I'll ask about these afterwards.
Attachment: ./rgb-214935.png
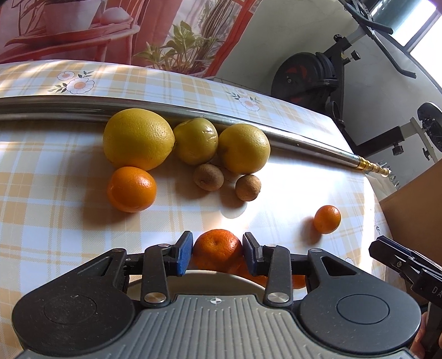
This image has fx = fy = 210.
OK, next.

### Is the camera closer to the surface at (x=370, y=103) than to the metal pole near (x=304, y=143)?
No.

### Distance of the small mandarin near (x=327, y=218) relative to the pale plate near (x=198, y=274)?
7.0 in.

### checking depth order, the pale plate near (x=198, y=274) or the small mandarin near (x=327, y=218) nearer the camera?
The pale plate.

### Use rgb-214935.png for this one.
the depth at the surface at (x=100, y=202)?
6.0 in.

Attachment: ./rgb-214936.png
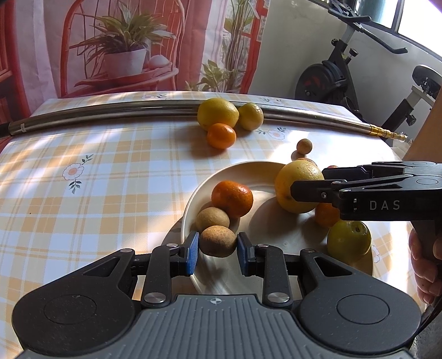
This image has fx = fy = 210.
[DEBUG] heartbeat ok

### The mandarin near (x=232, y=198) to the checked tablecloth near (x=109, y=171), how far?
6.2 in.

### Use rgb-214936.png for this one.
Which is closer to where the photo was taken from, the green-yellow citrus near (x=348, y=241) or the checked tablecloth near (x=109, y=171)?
The green-yellow citrus.

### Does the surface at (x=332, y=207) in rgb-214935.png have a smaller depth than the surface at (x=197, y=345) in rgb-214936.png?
No.

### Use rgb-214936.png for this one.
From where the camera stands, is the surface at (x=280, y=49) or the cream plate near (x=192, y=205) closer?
The cream plate near (x=192, y=205).

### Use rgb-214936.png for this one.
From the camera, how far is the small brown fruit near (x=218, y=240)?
5.5 in.

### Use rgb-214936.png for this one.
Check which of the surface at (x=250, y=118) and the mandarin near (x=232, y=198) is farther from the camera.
The surface at (x=250, y=118).

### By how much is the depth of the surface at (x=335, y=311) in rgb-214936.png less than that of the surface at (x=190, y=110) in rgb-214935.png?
6.6 in.

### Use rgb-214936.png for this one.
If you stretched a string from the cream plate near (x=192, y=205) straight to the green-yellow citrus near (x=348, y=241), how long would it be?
5.9 in.

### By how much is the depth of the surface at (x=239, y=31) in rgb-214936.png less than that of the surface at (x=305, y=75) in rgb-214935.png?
11.0 in.

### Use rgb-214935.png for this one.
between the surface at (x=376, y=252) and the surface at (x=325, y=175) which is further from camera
The surface at (x=325, y=175).

